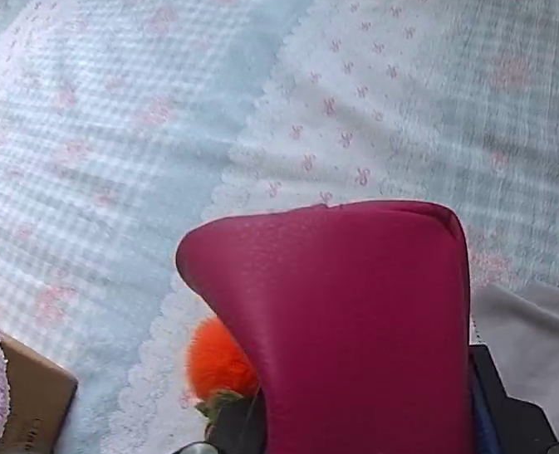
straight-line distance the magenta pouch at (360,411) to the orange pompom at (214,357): 22.7 cm
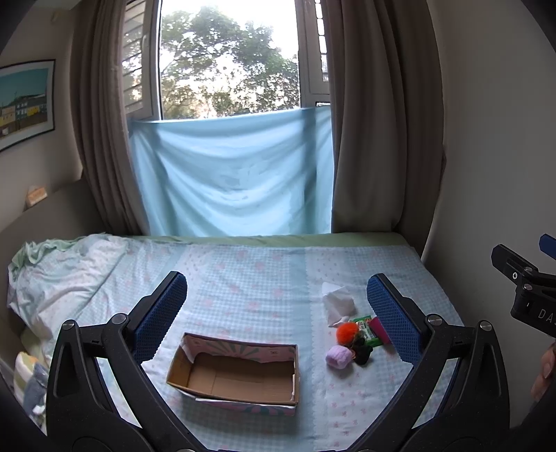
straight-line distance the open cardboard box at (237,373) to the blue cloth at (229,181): 100.0 cm
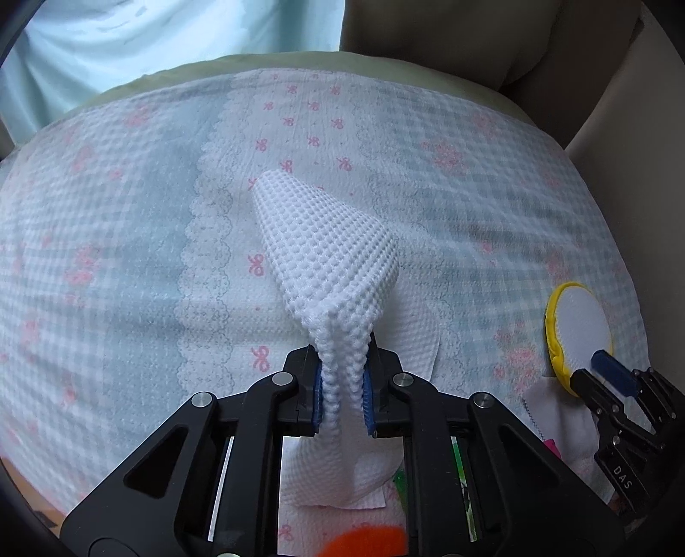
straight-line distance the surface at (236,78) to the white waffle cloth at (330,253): 30.2 cm
